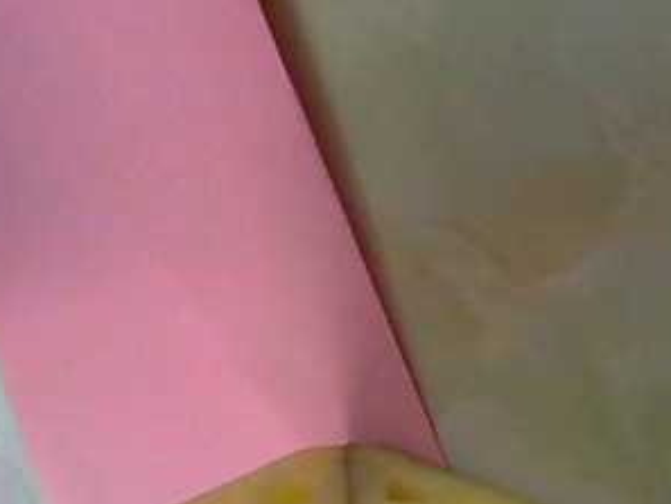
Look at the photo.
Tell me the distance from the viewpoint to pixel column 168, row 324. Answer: 11.8 centimetres
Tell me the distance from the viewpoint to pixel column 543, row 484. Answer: 7.7 centimetres
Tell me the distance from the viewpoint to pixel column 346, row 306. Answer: 8.6 centimetres
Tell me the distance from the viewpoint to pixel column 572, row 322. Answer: 6.7 centimetres
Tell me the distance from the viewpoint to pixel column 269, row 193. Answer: 8.8 centimetres
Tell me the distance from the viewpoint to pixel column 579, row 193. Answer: 6.1 centimetres
